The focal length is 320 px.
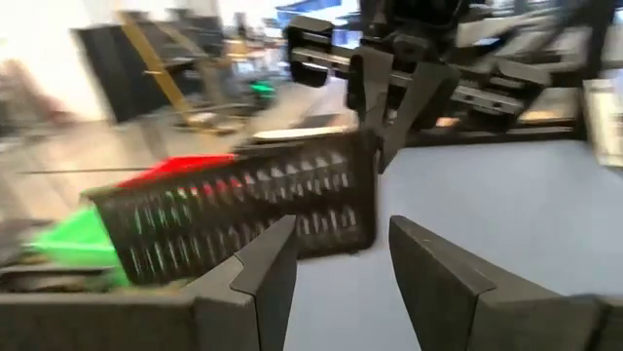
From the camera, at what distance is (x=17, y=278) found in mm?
333

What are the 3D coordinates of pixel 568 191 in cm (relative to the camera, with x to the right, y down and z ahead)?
(38.7, 2.0, 47.4)

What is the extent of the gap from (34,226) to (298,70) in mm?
3485

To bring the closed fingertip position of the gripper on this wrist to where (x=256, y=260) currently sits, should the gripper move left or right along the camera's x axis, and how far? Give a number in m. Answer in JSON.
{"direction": "left", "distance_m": 0.023}

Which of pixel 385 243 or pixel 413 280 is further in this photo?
pixel 385 243

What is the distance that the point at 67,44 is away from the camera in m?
4.71

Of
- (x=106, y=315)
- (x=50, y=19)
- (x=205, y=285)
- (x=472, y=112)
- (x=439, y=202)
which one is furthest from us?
(x=50, y=19)

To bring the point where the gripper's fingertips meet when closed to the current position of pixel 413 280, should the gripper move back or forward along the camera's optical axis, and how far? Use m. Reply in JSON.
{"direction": "back", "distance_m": 0.025}

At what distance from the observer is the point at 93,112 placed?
5.16 meters

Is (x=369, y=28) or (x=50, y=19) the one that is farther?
(x=50, y=19)

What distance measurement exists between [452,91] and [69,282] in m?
0.40

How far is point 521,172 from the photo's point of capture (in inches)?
21.62

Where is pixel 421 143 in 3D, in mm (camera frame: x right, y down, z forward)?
(248, -79, 722)

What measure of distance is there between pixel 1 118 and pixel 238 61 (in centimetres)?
344.6

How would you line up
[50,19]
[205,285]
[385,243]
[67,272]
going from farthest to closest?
[50,19], [385,243], [67,272], [205,285]

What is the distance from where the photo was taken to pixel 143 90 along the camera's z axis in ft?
17.49

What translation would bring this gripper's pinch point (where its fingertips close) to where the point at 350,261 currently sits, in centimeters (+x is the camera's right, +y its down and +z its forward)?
(3.8, 9.0, 30.2)

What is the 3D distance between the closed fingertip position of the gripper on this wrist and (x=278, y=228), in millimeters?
26

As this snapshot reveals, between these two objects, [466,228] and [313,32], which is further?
[466,228]

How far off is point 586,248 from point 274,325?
44.0cm

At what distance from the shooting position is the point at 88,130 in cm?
532.1

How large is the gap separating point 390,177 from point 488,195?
6.83 inches

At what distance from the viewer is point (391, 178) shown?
0.61 metres

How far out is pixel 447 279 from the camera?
0.07 meters

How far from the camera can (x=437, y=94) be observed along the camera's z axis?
0.22 m

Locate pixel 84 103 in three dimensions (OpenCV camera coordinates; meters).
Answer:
(-3.733, -1.212, 5.065)

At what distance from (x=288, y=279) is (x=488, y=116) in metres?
0.21
